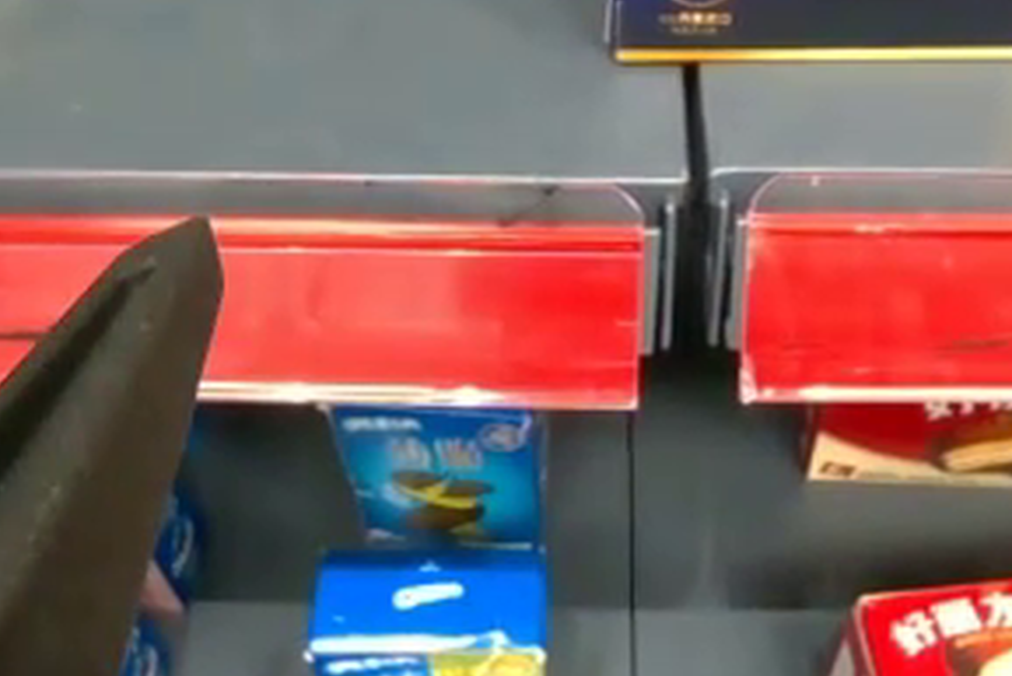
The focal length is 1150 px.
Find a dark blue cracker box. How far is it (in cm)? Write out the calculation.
Pixel: (428, 628)
Edges: (309, 654), (544, 654)
Span in pixels = 544 - 309 = 235 px
True span ≈ 9.5 cm
Distance = focal length × true span / span in pixels = 1150 × 9.5 / 235 = 46.5 cm
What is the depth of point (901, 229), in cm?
22.5
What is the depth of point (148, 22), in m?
0.263
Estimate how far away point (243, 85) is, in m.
0.249
